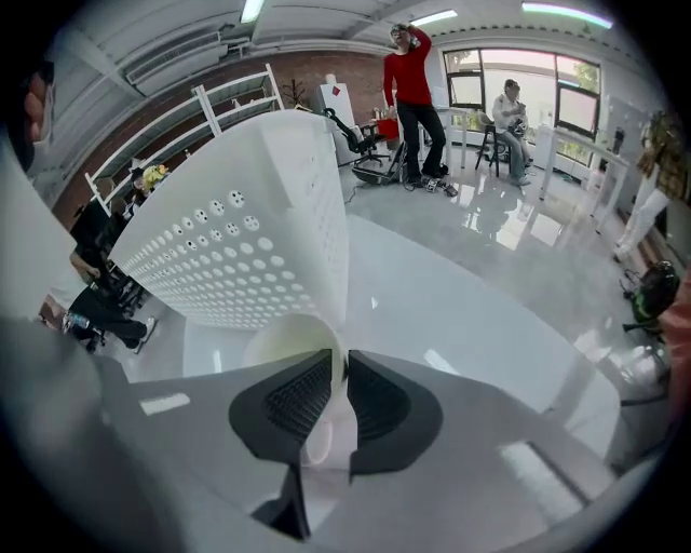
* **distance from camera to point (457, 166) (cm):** 181
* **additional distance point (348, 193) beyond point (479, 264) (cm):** 97
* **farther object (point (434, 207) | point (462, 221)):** point (434, 207)
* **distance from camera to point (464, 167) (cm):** 175
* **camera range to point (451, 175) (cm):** 161
